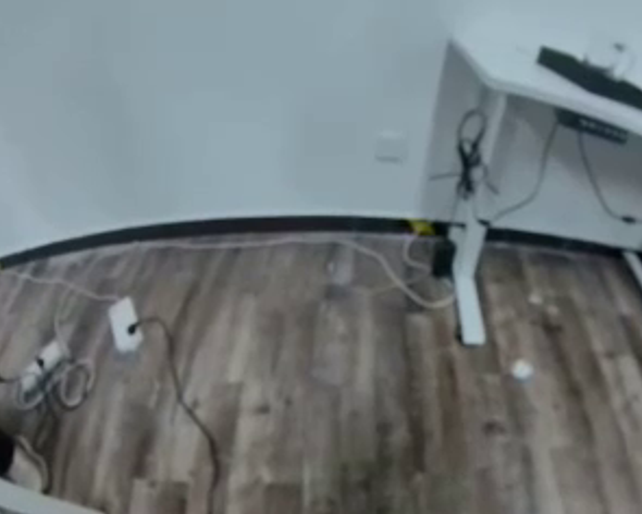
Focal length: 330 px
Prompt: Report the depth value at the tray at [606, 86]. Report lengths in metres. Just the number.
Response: 0.477

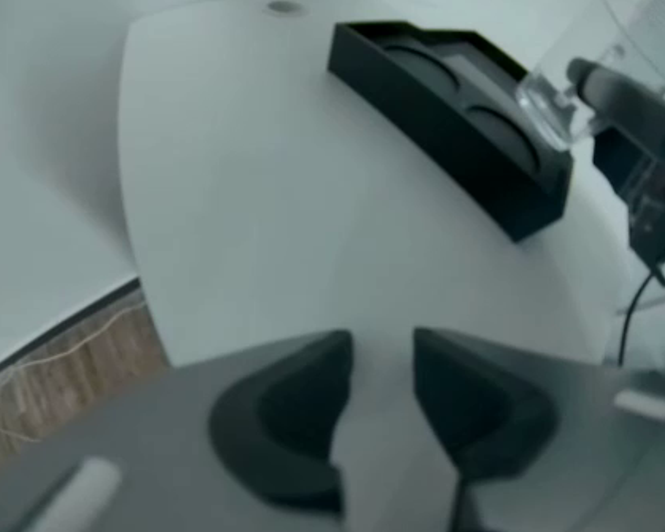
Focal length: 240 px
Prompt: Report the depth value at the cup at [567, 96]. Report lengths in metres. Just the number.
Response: 0.071

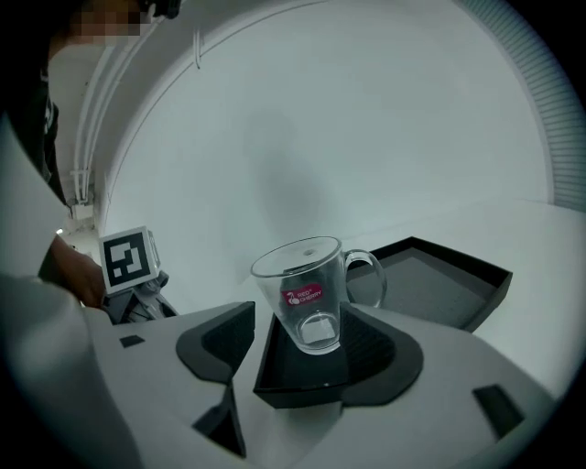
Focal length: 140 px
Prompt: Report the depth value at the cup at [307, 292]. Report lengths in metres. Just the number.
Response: 0.087

